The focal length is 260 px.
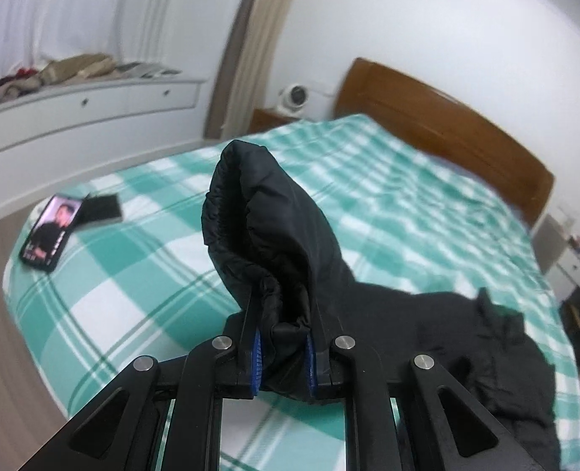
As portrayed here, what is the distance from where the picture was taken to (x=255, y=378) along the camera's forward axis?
65 millimetres

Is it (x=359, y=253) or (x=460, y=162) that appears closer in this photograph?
(x=359, y=253)

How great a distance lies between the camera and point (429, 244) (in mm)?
688

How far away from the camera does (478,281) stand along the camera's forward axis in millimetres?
636

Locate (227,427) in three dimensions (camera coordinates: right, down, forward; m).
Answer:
(-0.060, 0.194, 0.201)

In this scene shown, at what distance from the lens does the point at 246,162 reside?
0.102 m

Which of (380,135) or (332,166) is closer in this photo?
(332,166)

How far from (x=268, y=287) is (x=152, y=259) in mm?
297

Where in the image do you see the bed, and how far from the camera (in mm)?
[136, 284], 291 mm

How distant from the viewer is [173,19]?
1.352 metres

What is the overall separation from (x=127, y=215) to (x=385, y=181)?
0.930m

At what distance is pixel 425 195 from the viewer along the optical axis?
111.9 cm

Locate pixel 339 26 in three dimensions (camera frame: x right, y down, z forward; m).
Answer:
(0.394, -1.556, 1.447)

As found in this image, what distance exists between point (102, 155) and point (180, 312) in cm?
140.0

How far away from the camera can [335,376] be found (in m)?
0.065

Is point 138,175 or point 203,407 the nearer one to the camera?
point 203,407

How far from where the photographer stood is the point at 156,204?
435 millimetres

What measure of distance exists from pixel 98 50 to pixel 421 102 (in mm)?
2276

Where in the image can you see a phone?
(52, 238)
